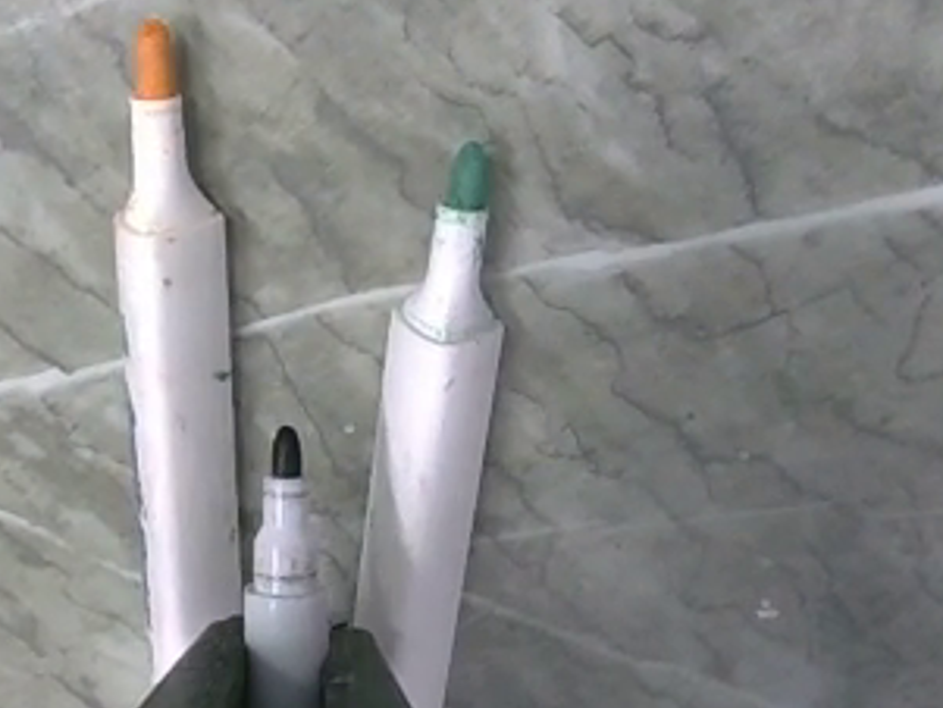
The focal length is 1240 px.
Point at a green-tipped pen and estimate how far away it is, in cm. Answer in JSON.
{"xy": [427, 430], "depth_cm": 14.2}
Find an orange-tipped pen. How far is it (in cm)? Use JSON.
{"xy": [173, 321], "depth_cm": 13.8}
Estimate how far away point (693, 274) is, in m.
0.135
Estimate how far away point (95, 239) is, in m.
0.145
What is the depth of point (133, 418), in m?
0.146
